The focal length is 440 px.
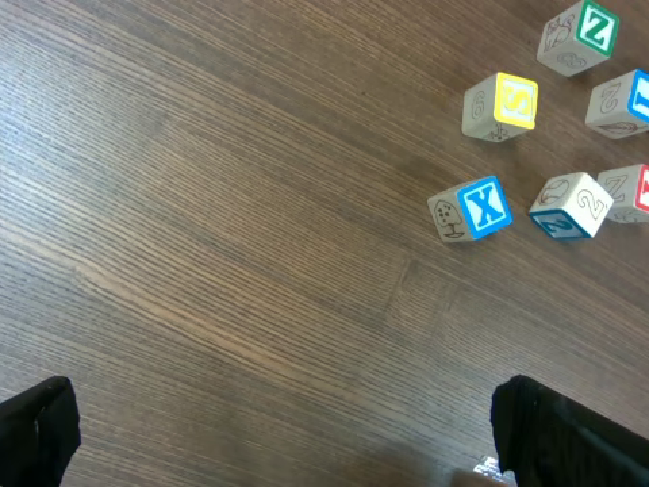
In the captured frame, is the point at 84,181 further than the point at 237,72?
No

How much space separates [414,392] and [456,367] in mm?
33

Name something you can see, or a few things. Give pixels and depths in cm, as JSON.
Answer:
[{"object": "blue-edged cube", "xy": [484, 207], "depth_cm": 25.5}, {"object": "pale cube", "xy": [591, 204], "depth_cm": 28.3}, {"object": "green-lettered cube", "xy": [596, 27], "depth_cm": 29.4}]

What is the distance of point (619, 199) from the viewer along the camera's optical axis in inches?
12.00

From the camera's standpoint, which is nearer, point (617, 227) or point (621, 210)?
point (621, 210)

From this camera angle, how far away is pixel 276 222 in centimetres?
24.9

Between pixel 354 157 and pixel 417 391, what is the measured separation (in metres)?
0.147

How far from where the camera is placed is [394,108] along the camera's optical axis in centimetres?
27.7

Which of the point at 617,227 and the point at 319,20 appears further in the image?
the point at 617,227

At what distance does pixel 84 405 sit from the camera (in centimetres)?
21.1

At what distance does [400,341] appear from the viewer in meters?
0.270

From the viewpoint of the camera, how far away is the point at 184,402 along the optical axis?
22.7cm

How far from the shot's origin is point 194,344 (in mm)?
230

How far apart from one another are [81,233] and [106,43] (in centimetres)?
10.2

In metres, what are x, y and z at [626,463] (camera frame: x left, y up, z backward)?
(-0.043, -0.032, -0.066)

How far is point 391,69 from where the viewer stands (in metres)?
0.278

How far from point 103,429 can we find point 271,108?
0.636 feet

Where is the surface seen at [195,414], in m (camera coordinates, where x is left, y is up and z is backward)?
(0.069, -0.091, -0.228)
